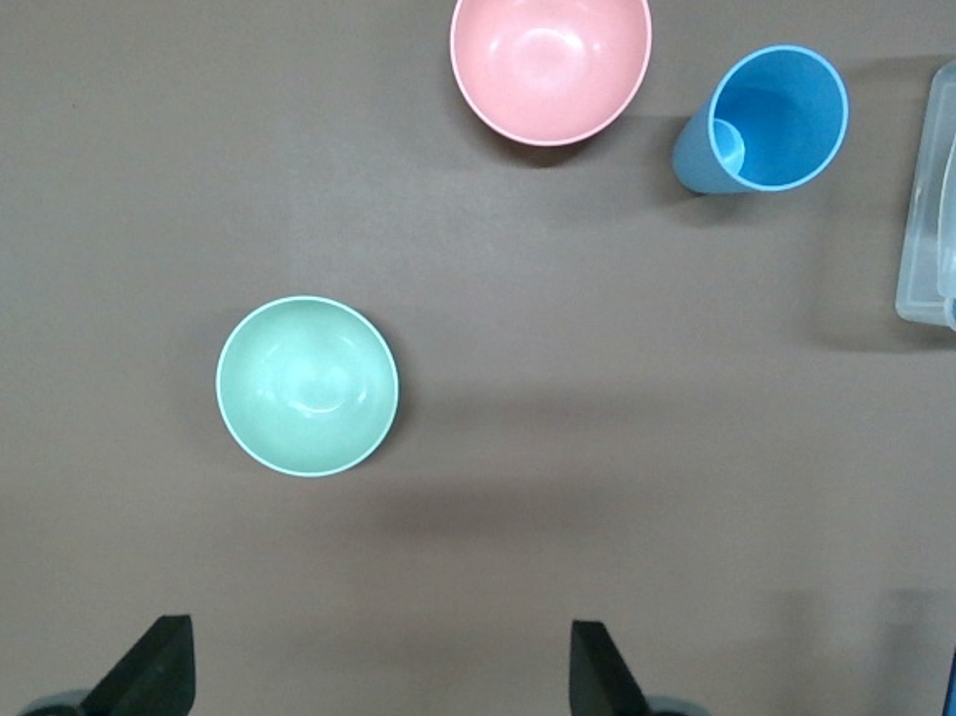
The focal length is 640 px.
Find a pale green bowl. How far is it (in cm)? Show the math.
Pixel: (307, 387)
Edge pixels: (216, 387), (400, 387)
Apparent size = 400 − 216 = 184 px
True size ≈ 13.8 cm
Distance from the camera = focal length × true size / apparent size = 640 × 13.8 / 184 = 48.0 cm
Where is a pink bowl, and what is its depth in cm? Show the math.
Pixel: (550, 63)
Edge pixels: (454, 73), (645, 73)
Apparent size = 645 − 454 = 191 px
True size ≈ 12.9 cm
Distance from the camera = focal length × true size / apparent size = 640 × 12.9 / 191 = 43.2 cm
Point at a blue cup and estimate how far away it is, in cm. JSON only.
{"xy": [769, 120], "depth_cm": 44.4}
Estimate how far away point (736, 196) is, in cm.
49.3
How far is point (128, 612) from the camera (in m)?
0.57
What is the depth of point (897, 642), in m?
0.55
